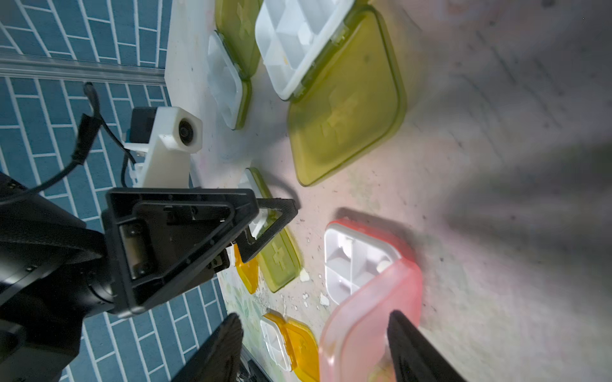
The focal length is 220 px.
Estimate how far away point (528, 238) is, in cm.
9.2
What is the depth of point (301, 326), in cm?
27.4
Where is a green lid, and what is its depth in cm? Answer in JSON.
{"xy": [347, 112], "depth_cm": 14.4}
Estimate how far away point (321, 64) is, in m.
0.15
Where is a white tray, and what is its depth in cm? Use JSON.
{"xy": [224, 81], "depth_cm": 25.6}
